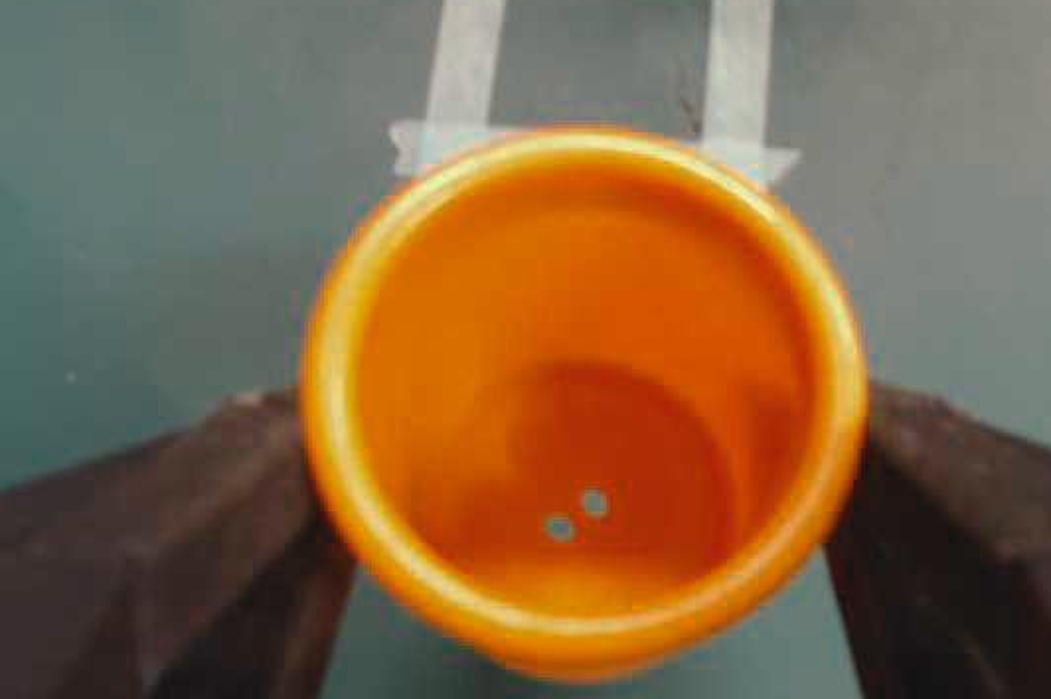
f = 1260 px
### Before I do anything, I need to know how wide the cup at pixel column 583, row 397 is.
[A] 2 inches
[B] 1 inch
A

### the depth at the cup at pixel column 583, row 397?
[A] 4 inches
[B] 6 inches
B

### Work out how far the tape square at pixel column 605, row 46 is from the camera's viewpoint.
[A] 18 inches
[B] 9 inches
[C] 38 inches
B

